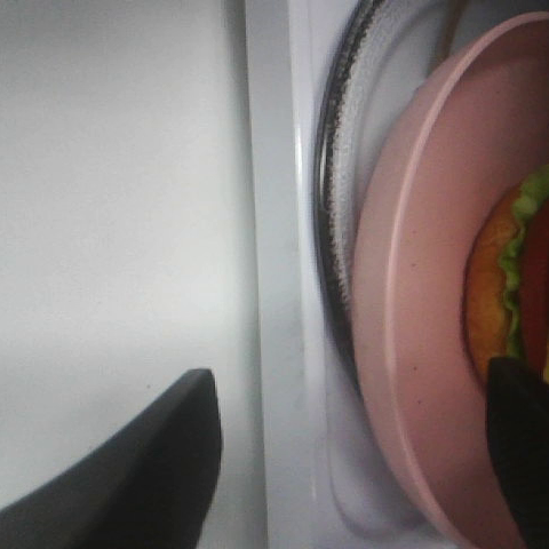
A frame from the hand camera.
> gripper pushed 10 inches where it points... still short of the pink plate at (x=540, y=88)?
no
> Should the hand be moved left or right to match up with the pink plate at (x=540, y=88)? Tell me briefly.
The pink plate at (x=540, y=88) is positioned to the gripper's right.
